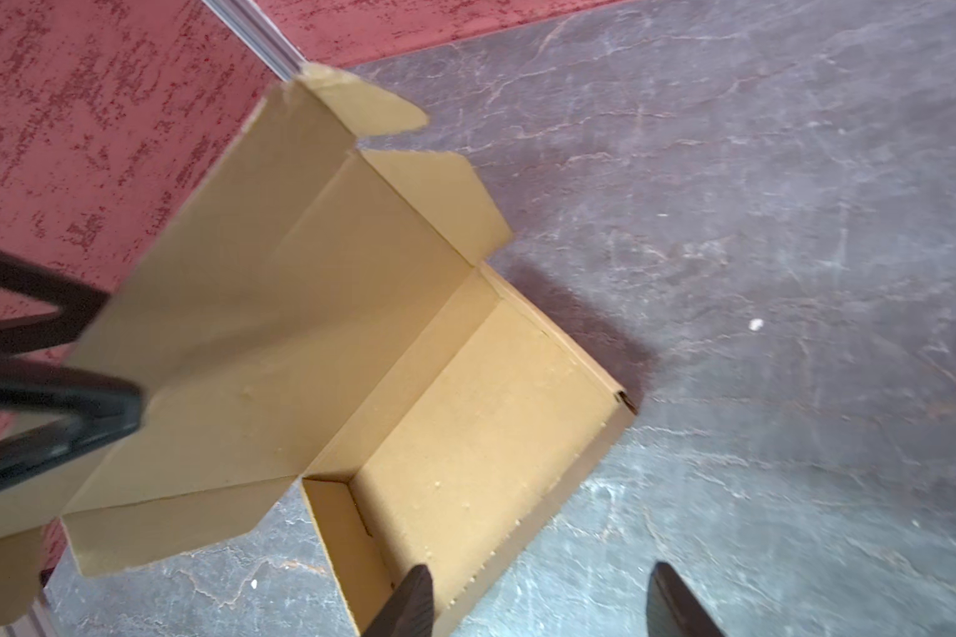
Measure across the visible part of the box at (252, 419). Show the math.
Actual span ≈ 22.0 cm
Endpoints: (106, 307), (481, 594)
Span in the image = sqrt((481 - 106)^2 + (594 - 307)^2) = 472 px
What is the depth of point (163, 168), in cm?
56.2
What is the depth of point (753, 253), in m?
0.262
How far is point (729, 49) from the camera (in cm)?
32.0
